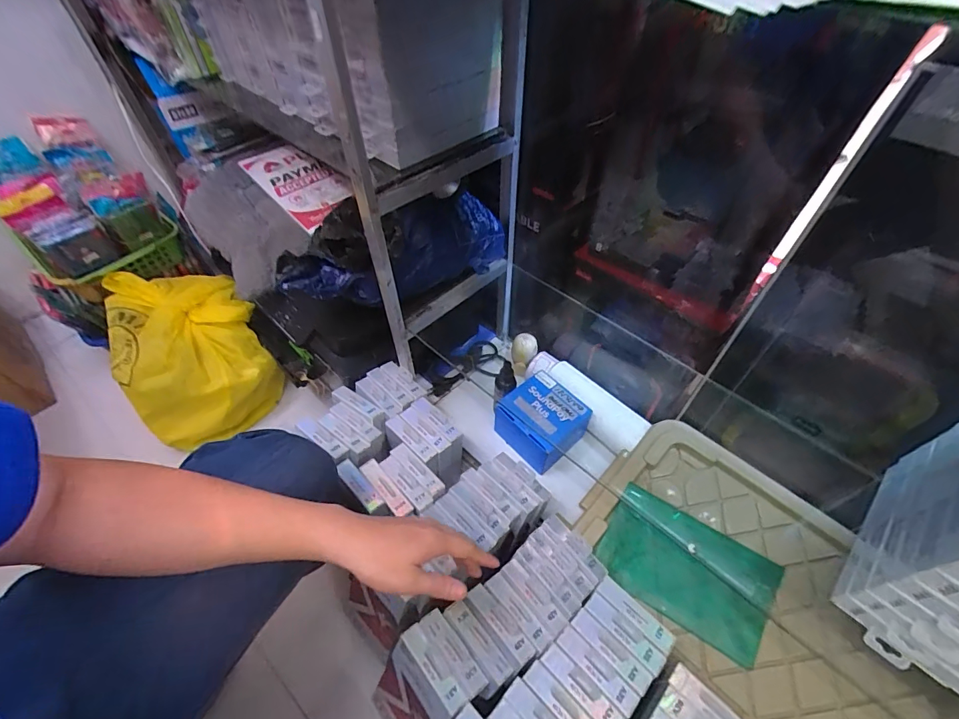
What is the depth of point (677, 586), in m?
0.61
